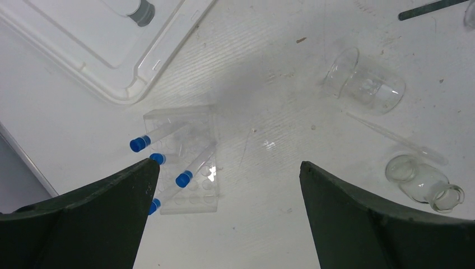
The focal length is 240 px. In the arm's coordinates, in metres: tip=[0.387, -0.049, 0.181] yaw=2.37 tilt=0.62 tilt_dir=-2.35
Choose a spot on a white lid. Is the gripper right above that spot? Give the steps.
White lid: pixel (116, 53)
Where the gripper would land: (233, 116)
Error right in the image ≈ -0.140 m
Error up in the image ≈ 0.077 m
Image right, in the arm's axes = (cos(yaw), sin(yaw)) = (cos(2.37), sin(2.37)) = (-0.717, 0.697)
Image up, in the arm's axes = (-sin(yaw), cos(yaw)) = (-0.697, -0.717)
Move = error right · image right + error up · image up = -0.140 · (-0.717, 0.697) + 0.077 · (-0.697, -0.717) = (0.047, -0.153) m
Goal = tip + move = (0.387, -0.049) + (0.047, -0.153) = (0.434, -0.202) m
Length of the move = √(0.047² + (-0.153)²) = 0.160 m
Lined up (within 0.02 m)? 0.160 ≥ 0.02, so no
